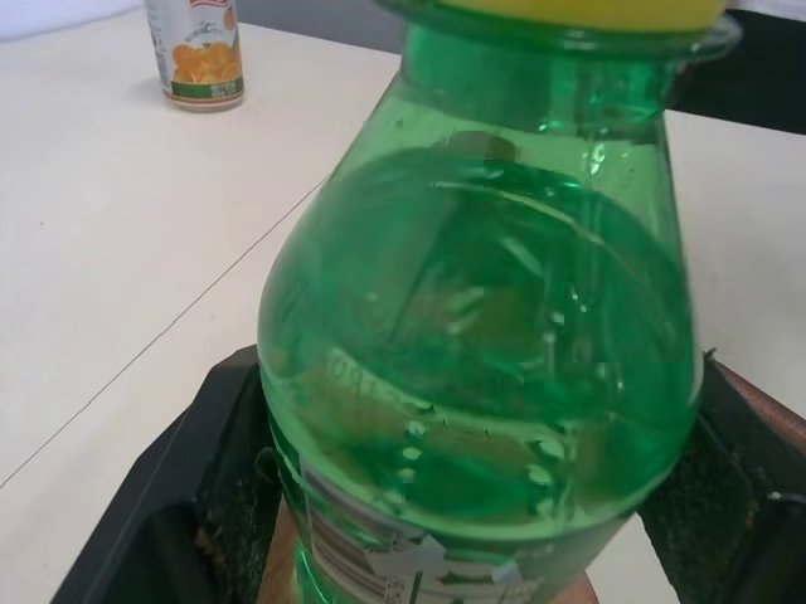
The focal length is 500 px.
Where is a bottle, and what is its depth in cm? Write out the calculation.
Position in the image: (194, 32)
Edges: (156, 58), (240, 49)
Size in the image = √((240 − 156)² + (58 − 49)²) = 84 px
True size ≈ 6.5 cm
Distance from the camera = focal length × true size ÷ size in the image = 500 × 6.5 ÷ 84 = 38.7 cm
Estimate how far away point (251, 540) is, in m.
0.07
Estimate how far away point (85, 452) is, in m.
0.17
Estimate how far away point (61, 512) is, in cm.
15.6
